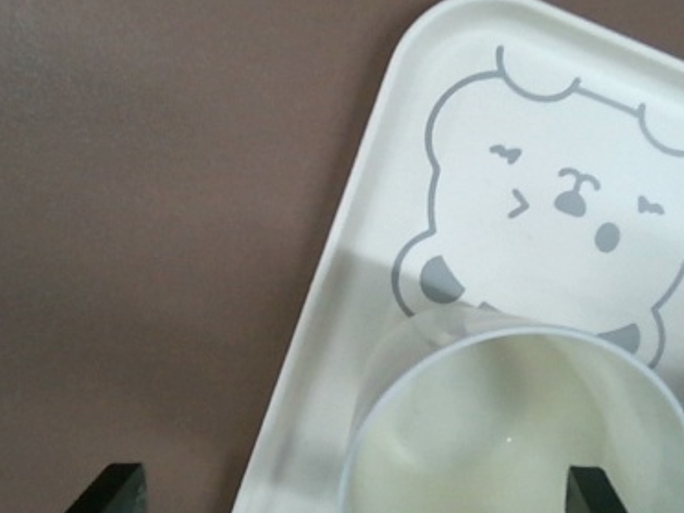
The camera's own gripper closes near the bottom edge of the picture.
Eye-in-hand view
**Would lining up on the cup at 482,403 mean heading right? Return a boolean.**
True

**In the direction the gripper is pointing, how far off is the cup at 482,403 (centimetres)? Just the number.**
5.7

